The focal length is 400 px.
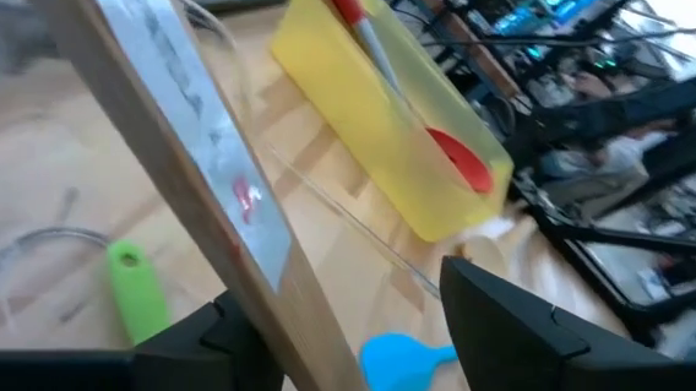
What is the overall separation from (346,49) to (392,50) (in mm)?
191

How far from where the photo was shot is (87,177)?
0.593ft

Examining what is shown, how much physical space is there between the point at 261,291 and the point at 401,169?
0.977 ft

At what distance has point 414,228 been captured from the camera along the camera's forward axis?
1.200 feet

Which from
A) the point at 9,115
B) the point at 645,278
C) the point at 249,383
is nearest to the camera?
the point at 249,383

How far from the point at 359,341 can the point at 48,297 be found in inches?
6.42

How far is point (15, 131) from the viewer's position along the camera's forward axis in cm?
16.9

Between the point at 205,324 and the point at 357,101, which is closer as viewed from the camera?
the point at 205,324

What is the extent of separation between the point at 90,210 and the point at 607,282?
0.769 meters

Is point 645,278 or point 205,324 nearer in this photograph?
point 205,324

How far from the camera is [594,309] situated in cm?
62.2

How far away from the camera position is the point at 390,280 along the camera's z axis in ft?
0.981

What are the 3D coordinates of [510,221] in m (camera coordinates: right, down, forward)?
(0.230, 0.037, 0.572)

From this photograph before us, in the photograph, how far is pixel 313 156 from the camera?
0.322 metres

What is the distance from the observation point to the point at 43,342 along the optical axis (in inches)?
5.29

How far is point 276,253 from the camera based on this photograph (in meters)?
0.068

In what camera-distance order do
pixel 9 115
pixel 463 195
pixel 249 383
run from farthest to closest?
pixel 463 195
pixel 9 115
pixel 249 383

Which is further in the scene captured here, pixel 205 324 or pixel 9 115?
pixel 9 115

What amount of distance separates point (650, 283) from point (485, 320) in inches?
32.04

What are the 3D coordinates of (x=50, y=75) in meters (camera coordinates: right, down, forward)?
(-0.152, -0.062, 0.198)

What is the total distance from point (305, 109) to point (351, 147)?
0.053m

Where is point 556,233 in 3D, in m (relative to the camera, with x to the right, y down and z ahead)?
(0.340, 0.062, 0.655)

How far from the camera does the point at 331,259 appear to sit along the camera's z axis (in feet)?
0.875
